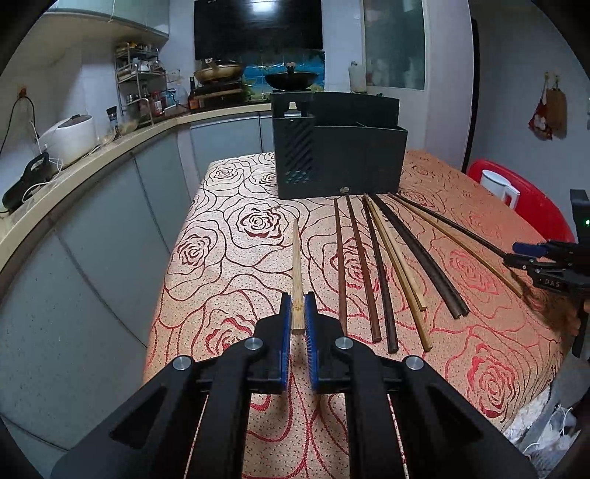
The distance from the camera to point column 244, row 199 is 0.359 m.
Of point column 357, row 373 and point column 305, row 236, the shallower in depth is point column 357, row 373.
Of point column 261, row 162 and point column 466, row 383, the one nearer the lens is point column 466, row 383.
